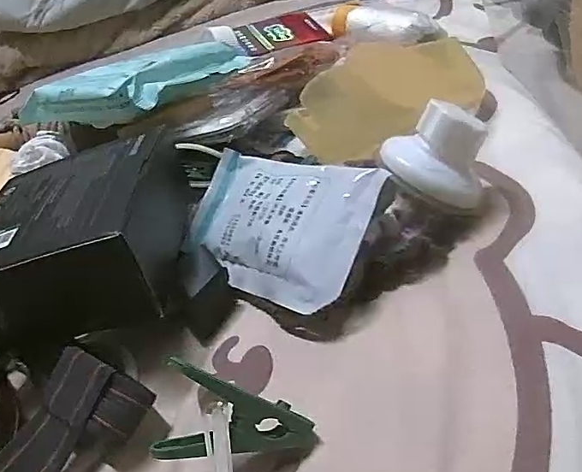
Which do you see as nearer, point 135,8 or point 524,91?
point 524,91

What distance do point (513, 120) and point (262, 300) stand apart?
0.181m

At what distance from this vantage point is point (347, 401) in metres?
0.173

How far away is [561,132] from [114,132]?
0.269 metres

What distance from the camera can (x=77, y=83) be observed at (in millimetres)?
324

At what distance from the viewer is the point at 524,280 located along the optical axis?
0.191 meters

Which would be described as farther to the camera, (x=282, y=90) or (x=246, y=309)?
(x=282, y=90)

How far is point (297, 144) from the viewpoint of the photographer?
0.958ft

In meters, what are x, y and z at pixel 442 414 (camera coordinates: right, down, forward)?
(0.050, 0.054, 0.157)

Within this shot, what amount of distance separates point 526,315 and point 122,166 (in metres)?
0.176

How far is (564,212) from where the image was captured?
213 mm

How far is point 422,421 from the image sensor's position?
0.157 metres

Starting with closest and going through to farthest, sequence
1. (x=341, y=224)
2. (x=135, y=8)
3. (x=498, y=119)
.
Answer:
(x=341, y=224), (x=498, y=119), (x=135, y=8)

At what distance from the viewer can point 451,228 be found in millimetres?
225

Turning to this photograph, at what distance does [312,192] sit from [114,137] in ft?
0.559

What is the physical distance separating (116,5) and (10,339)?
0.710 meters

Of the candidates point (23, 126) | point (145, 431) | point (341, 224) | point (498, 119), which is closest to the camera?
point (145, 431)

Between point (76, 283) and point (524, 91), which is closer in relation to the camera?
point (76, 283)

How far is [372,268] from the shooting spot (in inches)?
8.76

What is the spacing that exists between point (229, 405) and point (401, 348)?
0.067m

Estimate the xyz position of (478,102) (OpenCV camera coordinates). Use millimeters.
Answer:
(109, -82, 290)

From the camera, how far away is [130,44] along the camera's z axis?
31.93 inches

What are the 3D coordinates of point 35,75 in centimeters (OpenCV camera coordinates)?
(-44.3, -31.6, 85.4)
